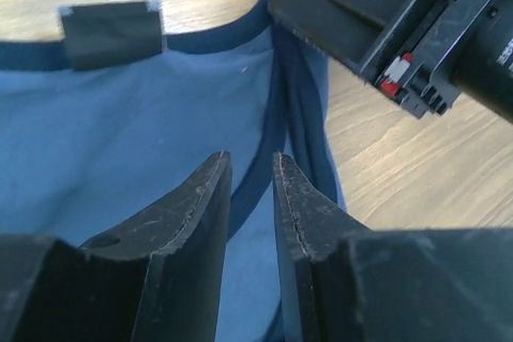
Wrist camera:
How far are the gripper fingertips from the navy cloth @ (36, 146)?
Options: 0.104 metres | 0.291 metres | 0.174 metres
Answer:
0.104 metres
